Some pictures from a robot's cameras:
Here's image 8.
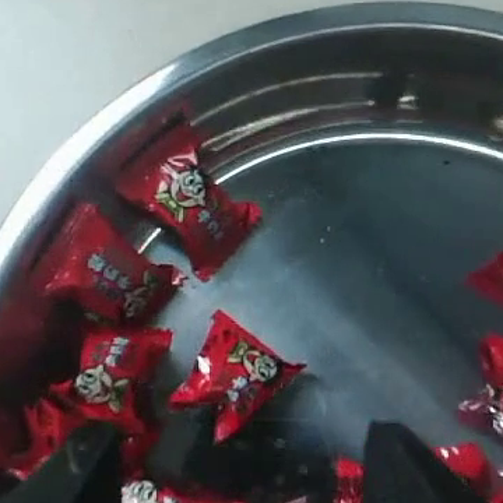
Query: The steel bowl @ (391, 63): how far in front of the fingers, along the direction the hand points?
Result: Estimated 10.6 cm.
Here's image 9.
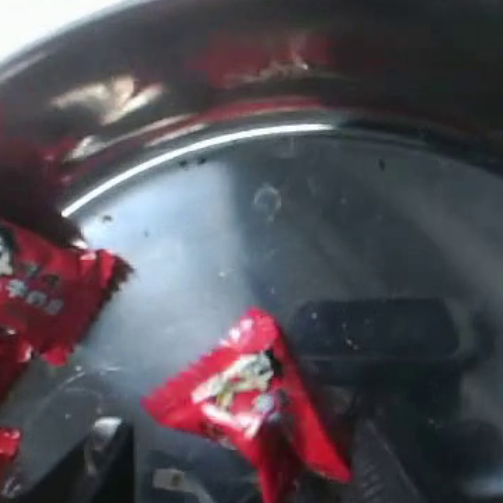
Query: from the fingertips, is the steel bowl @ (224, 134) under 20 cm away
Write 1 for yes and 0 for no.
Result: 1
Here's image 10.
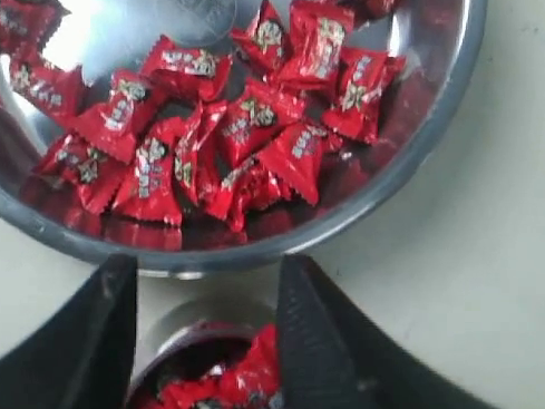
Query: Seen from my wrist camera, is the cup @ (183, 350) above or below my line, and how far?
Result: Nudge it 3.8 cm down.
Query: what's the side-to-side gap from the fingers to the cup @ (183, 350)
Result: About 0.8 cm left, I think.
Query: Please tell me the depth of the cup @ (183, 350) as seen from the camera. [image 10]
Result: Roughly 15.7 cm from the viewpoint.
